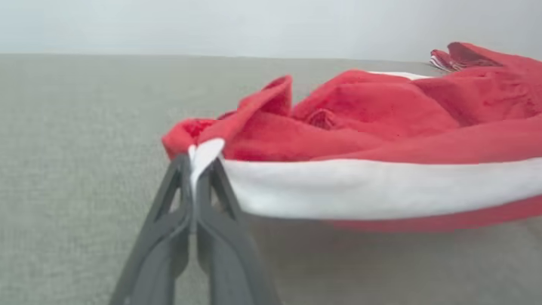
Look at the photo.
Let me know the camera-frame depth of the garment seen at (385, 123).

approximately 0.283 m

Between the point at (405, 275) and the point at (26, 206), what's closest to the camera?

the point at (26, 206)

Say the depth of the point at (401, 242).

approximately 0.249 m

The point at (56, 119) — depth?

approximately 0.250 m

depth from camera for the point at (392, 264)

approximately 0.234 m

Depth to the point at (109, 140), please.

approximately 0.246 m

